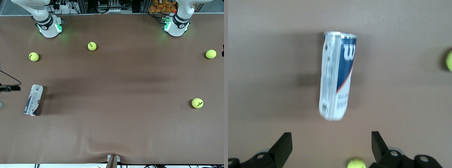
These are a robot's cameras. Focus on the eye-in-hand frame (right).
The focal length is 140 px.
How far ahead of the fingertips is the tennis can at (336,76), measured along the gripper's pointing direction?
141 mm.

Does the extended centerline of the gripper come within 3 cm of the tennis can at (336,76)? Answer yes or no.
No.

